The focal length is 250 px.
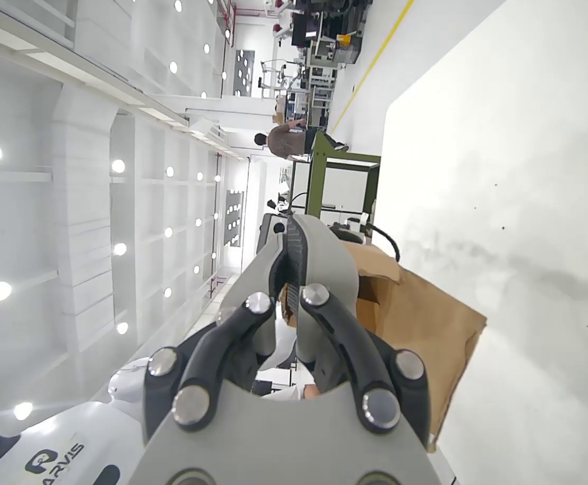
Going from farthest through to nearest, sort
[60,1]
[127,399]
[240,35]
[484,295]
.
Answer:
[240,35]
[60,1]
[127,399]
[484,295]

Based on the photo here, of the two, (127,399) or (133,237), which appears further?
(133,237)

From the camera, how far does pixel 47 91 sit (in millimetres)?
3303

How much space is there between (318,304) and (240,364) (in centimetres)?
3.2

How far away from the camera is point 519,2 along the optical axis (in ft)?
0.736

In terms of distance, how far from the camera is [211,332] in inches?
3.05

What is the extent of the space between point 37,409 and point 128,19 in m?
6.038

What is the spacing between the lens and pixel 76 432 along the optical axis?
0.322 m

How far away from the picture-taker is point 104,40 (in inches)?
137.62

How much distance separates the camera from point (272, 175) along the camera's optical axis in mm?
6826

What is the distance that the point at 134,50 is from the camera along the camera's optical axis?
4.021 metres

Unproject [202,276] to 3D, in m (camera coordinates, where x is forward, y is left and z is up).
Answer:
(6.908, 2.506, -0.925)

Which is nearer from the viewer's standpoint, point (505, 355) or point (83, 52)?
point (505, 355)

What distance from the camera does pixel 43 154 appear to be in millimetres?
3435

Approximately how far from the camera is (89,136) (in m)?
3.887

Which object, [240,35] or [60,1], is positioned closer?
[60,1]

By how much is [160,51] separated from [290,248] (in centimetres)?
630.8

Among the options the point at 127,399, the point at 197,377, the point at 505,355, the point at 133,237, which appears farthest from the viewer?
the point at 133,237

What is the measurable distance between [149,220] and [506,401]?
18.656 feet

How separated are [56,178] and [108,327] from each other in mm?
2526

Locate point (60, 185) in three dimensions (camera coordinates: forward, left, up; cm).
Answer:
(358.2, 348.4, 84.4)

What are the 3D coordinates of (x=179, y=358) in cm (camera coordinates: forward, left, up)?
(7.4, 3.4, -3.4)

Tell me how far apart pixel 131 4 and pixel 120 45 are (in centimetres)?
77.1
